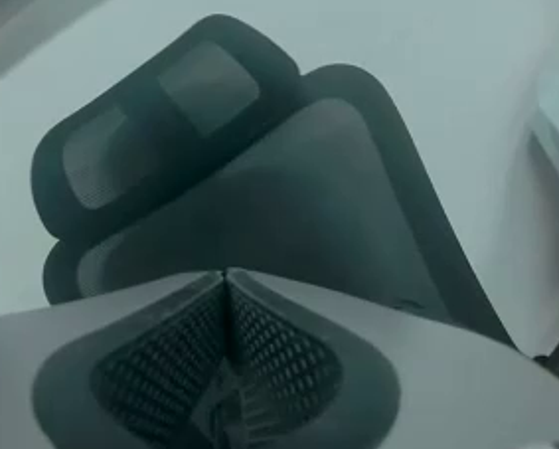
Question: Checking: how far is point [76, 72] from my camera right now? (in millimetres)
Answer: 363 millimetres.

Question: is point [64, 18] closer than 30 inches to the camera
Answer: Yes.

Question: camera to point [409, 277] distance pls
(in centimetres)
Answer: 39.4 centimetres.

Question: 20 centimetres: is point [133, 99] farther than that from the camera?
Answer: Yes.

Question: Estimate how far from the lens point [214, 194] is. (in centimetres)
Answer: 38.4 centimetres.

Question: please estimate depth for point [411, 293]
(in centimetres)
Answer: 39.5 centimetres.

